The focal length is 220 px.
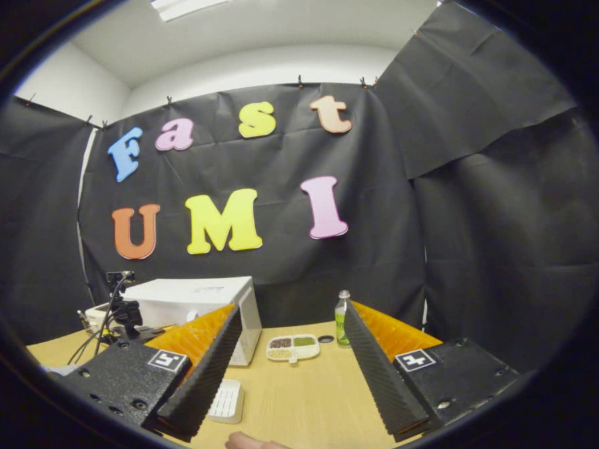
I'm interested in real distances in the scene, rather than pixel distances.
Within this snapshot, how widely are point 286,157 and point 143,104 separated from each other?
112.7cm

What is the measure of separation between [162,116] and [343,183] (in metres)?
1.099

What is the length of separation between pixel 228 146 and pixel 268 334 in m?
0.964

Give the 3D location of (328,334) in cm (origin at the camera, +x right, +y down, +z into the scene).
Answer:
(10.5, 43.1, 64.7)

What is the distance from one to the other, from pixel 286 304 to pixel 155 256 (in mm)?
674

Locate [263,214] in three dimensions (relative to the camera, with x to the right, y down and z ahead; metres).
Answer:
(-0.154, -0.050, 0.903)

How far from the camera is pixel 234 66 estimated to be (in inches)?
43.25

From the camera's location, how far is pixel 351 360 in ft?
1.493

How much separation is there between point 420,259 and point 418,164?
0.462m

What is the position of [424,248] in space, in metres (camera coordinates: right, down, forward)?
(0.553, 0.118, 0.824)

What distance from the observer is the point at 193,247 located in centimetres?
87.2

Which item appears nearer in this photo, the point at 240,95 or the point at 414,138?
the point at 414,138

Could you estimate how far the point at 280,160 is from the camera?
0.938 m

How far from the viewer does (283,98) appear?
983 mm

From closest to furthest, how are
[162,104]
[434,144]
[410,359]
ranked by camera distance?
[410,359] → [434,144] → [162,104]

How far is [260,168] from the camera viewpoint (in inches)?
36.81

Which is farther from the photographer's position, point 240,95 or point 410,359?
point 240,95

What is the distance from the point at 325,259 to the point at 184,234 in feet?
2.117

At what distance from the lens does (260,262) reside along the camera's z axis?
0.864 m

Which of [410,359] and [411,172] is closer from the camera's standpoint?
[410,359]

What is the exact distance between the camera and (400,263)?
82.4 cm

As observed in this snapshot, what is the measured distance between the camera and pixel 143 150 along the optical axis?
85.6 cm

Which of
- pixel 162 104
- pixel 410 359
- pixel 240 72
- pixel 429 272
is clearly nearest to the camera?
pixel 410 359
